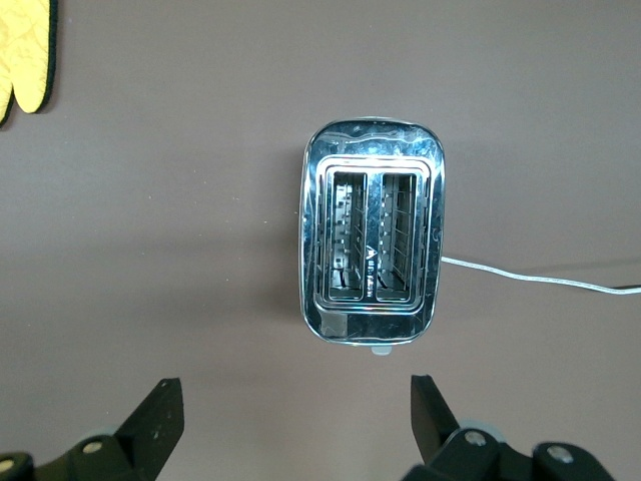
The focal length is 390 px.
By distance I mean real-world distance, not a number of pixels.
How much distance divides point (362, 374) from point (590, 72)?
1.874ft

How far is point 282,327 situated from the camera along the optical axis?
2.030ft

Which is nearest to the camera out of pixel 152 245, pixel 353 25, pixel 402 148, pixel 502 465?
pixel 502 465

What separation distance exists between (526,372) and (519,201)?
0.277 meters

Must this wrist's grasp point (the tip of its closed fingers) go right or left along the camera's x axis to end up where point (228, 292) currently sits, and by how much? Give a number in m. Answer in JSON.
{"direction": "left", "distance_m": 0.137}

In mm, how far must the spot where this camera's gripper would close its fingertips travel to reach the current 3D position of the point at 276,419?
535

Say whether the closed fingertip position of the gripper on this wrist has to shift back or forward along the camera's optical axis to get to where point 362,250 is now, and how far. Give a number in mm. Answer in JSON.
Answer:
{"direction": "forward", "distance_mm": 256}

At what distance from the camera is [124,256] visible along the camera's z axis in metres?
0.604

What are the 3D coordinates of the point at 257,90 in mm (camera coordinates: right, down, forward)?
(-96, -223, 570)

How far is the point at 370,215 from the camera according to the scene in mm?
411

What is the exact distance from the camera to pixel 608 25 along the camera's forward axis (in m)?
0.553

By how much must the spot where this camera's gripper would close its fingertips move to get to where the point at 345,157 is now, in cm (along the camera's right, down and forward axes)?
(3.4, -14.7, 23.6)

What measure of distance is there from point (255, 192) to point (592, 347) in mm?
590

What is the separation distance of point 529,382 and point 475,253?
0.775ft

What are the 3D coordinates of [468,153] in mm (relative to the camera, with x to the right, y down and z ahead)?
(218, -132, 579)

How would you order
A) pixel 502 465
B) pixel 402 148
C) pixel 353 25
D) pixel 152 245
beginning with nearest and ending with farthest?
pixel 502 465
pixel 402 148
pixel 353 25
pixel 152 245

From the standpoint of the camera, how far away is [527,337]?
617mm

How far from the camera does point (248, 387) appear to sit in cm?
63.3

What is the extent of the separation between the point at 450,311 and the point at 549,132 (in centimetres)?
30.7

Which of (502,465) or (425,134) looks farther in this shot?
(425,134)

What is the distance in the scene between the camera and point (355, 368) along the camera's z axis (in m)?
0.627

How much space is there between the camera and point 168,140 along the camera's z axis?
0.581 m

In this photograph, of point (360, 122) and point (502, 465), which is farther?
point (360, 122)

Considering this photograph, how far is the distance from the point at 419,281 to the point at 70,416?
62.2 cm

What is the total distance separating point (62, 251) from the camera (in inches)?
23.76

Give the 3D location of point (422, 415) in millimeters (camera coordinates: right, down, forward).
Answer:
(35, 60, 134)

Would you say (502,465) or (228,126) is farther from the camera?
(228,126)
